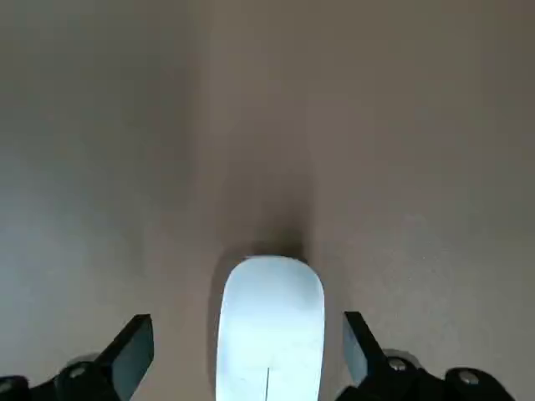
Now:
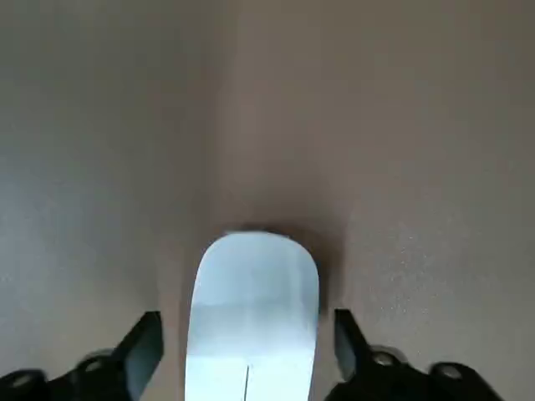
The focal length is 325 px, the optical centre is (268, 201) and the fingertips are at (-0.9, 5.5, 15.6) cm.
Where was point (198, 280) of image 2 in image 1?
[225, 300]
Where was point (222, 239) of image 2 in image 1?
[243, 263]
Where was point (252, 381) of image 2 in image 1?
[272, 380]
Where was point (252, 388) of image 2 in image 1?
[273, 386]
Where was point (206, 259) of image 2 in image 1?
[231, 281]
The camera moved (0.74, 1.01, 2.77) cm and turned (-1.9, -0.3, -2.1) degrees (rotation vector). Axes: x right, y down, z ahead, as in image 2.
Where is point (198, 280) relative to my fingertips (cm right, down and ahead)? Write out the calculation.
In image 1: (225, 300)
Lens distortion: small
Without the rotation = (225, 300) rotated by (1.9, 0.3, 2.1) degrees = (224, 287)
Disparity in x = 224 − 198 = 26 px
Pixels from centre = 224 − 268 = -44 px
Depth = (focal length × move right − pixels from centre × move ahead) / disparity = (325 × 0.74 − (-44) × 2.77) / 26 = (240.5 − (-121.88)) / 26 = 362.38 / 26 = 13.9 cm
Right of the camera = (x − centre x) × depth / focal length = (198 − 268) × 13.9 / 325 = -3.0 cm
Down from the camera = (y − centre y) × depth / focal length = (280 − 201) × 13.9 / 325 = 3.4 cm
Offset = (right, down, depth) − fingertips = (-3.0, 3.4, 13.9) − (-0.9, 5.5, 15.6) = (-2.1, -2.1, -1.7) cm
Is that point where the fingertips would close? no
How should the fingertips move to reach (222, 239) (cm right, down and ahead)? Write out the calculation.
In image 1: (243, 263)
Lens distortion: small
Without the rotation = (243, 263) rotated by (1.9, 0.3, 2.1) degrees = (243, 251)
Disparity in x = 243 − 222 = 21 px
Pixels from centre = 243 − 268 = -25 px
Depth = (focal length × move right − pixels from centre × move ahead) / disparity = (325 × 0.74 − (-25) × 2.77) / 21 = (240.5 − (-69.25)) / 21 = 309.75 / 21 = 14.8 cm
Right of the camera = (x − centre x) × depth / focal length = (222 − 268) × 14.8 / 325 = -2.1 cm
Down from the camera = (y − centre y) × depth / focal length = (239 − 201) × 14.8 / 325 = 1.7 cm
Offset = (right, down, depth) − fingertips = (-2.1, 1.7, 14.8) − (-0.9, 5.5, 15.6) = (-1.2, -3.8, -0.8) cm
Is that point where the fingertips would close? no
